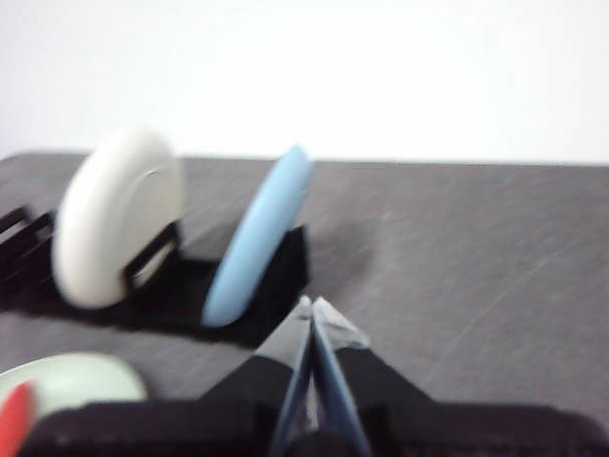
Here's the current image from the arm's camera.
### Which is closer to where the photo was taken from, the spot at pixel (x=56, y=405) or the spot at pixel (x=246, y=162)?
the spot at pixel (x=56, y=405)

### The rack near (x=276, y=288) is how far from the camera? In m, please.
~0.440 metres

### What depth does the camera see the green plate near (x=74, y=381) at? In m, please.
~0.440 metres

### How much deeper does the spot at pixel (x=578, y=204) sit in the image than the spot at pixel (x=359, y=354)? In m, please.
~0.531 metres

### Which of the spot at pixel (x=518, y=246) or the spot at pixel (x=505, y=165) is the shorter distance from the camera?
the spot at pixel (x=518, y=246)

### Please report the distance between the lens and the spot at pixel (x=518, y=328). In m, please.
~0.450 metres

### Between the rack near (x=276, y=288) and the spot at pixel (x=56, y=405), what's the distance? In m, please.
~0.228 metres

